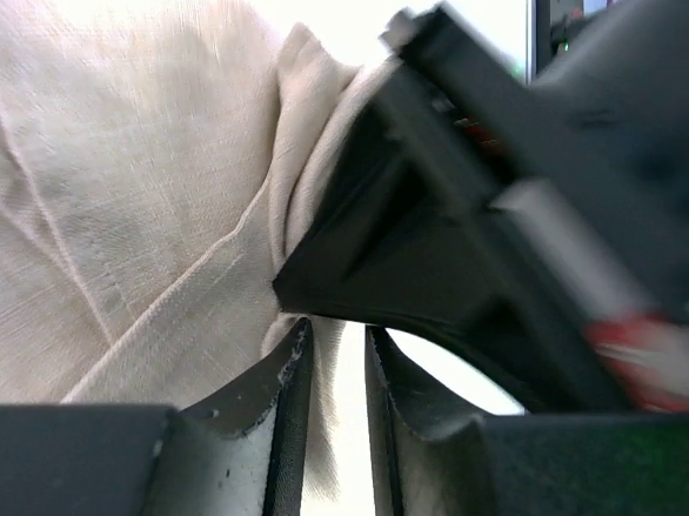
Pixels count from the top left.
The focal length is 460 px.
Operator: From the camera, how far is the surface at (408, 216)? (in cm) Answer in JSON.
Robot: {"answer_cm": 11.9}
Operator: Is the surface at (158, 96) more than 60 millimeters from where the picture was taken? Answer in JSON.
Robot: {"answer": true}
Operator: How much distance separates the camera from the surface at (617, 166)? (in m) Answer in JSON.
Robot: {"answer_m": 0.068}
